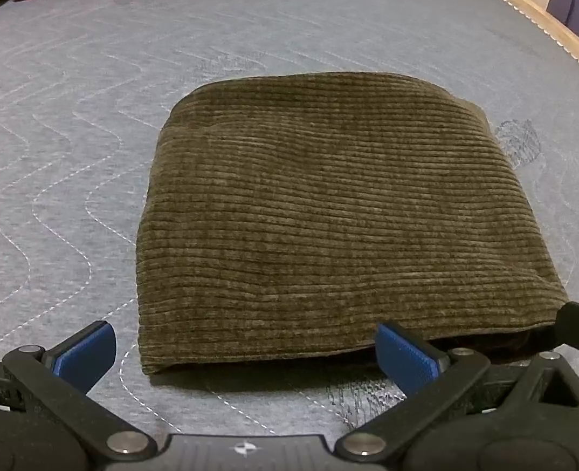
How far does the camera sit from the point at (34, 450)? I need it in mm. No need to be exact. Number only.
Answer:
50
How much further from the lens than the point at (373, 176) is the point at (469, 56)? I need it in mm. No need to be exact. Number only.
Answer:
328
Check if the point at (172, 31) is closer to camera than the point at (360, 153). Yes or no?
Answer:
no
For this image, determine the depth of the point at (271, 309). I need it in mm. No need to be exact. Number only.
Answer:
210
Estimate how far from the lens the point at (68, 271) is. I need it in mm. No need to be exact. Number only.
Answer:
269
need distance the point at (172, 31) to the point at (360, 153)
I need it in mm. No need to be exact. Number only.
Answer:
406
